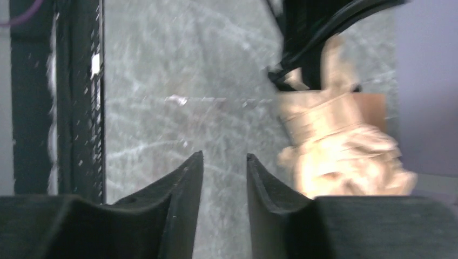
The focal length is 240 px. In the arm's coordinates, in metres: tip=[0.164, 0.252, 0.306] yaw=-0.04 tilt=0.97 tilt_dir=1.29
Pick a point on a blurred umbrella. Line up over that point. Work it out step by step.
Blurred umbrella: at (335, 145)
Going straight down, the gripper lands at: (177, 148)
Offset right in the image ≈ 0.114 m
Offset up in the image ≈ 0.007 m
Image right, in the arm's axes = (cos(yaw), sin(yaw)) = (cos(-0.04), sin(-0.04)) = (0.999, -0.040)
Image up, in the arm's axes = (-sin(yaw), cos(yaw)) = (0.040, 0.999)
Move = offset right × image right + offset up × image up = 0.114 × (0.999, -0.040) + 0.007 × (0.040, 0.999) = (0.114, 0.002) m
Goal = tip + move = (0.164, 0.252) + (0.114, 0.002) = (0.278, 0.254) m
Length of the move = √(0.114² + 0.002²) = 0.114 m
Lined up before the move (within 0.02 m)? 0.114 ≥ 0.02, so no
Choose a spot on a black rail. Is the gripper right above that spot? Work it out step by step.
Black rail: at (75, 97)
Going straight down, the gripper lands at: (177, 148)
Offset right in the image ≈ -0.164 m
Offset up in the image ≈ 0.082 m
Image right, in the arm's axes = (cos(yaw), sin(yaw)) = (cos(-0.04), sin(-0.04)) = (0.999, -0.040)
Image up, in the arm's axes = (-sin(yaw), cos(yaw)) = (0.040, 0.999)
Move = offset right × image right + offset up × image up = -0.164 × (0.999, -0.040) + 0.082 × (0.040, 0.999) = (-0.161, 0.088) m
Goal = tip + move = (0.164, 0.252) + (-0.161, 0.088) = (0.003, 0.340) m
Length of the move = √((-0.161)² + 0.088²) = 0.183 m
Lined up (within 0.02 m)? 0.183 ≥ 0.02, so no
